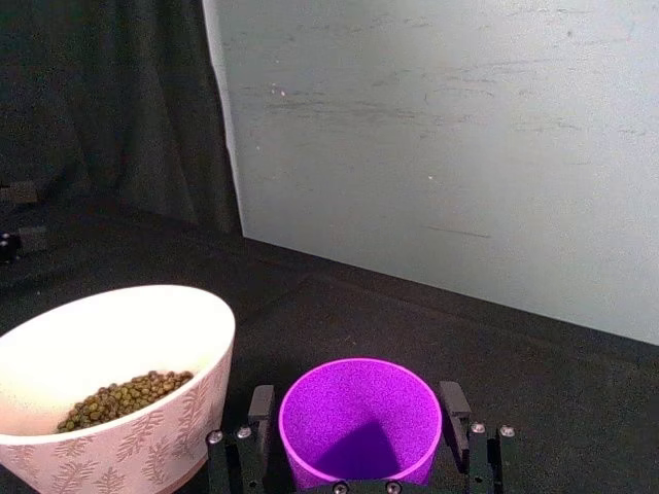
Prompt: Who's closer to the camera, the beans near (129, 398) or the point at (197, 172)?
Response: beans near (129, 398)

